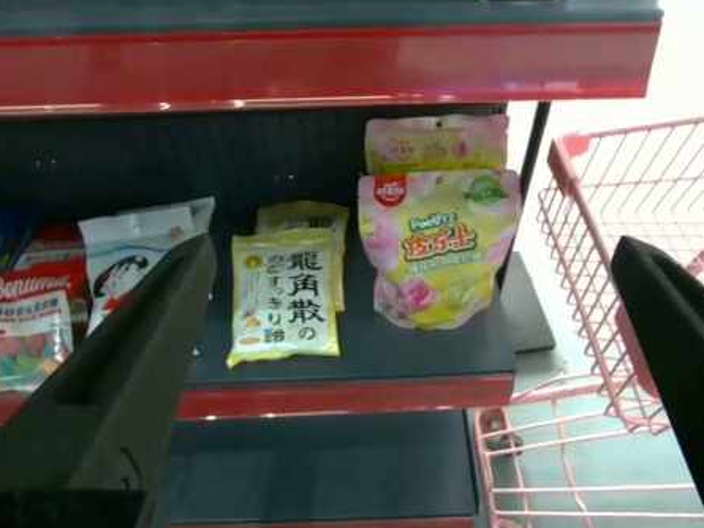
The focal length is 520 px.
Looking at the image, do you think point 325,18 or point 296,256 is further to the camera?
point 296,256

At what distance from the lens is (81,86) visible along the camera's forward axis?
0.925 ft

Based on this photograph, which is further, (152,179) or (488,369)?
(152,179)

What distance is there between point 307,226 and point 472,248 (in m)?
0.246

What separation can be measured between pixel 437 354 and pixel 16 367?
49.1 centimetres

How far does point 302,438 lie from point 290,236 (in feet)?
1.468

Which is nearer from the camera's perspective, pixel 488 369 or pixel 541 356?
pixel 488 369

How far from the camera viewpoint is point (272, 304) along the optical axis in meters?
0.635

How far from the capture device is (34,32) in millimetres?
271

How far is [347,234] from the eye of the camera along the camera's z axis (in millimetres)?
732

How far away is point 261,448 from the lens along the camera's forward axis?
94.3 cm

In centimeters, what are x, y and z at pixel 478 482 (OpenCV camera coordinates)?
(22.7, 39.6, 91.3)

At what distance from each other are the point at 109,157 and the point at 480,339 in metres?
0.548

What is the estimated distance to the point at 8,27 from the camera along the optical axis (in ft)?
0.893

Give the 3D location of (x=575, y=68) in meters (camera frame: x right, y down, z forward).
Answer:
(0.121, -0.106, 0.278)

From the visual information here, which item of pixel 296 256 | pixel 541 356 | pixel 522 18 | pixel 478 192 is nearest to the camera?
pixel 522 18

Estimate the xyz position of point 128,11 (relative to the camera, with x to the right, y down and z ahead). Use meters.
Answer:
(-0.119, -0.135, 0.280)

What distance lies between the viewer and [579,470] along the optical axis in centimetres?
109.8

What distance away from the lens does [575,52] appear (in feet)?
0.901

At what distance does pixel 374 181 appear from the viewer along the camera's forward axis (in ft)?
1.764

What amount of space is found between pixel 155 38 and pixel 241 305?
1.336 feet

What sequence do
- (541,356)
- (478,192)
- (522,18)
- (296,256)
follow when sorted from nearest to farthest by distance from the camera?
(522,18) < (478,192) < (296,256) < (541,356)
